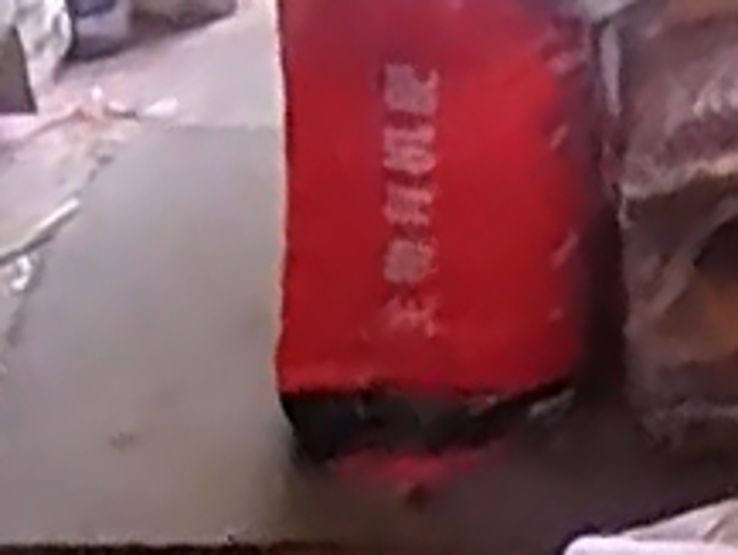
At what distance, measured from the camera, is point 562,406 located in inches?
68.33

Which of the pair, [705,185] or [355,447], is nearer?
[705,185]

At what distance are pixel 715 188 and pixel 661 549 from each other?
75.7 cm

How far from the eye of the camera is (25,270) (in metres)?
2.255

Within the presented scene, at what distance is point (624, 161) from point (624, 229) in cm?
6.0

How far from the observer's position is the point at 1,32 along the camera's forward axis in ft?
7.230

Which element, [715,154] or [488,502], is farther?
[488,502]

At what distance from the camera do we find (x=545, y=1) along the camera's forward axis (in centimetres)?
151.6

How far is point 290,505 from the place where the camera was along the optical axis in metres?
1.759

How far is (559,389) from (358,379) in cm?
18.1

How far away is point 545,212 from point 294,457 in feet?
1.073

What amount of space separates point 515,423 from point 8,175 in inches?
34.73

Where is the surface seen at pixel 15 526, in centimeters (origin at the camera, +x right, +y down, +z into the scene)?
(-32.1, 22.5, 177.2)

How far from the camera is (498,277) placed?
1697mm

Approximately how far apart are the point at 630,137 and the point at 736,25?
123 millimetres

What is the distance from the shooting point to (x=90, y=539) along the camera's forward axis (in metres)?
1.778

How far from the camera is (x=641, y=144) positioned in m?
1.564

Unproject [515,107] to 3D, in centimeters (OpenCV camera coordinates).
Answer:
(12.1, -14.0, 158.0)

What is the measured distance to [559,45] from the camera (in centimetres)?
153.3

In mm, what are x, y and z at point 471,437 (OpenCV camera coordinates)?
(92, 144, 1743)
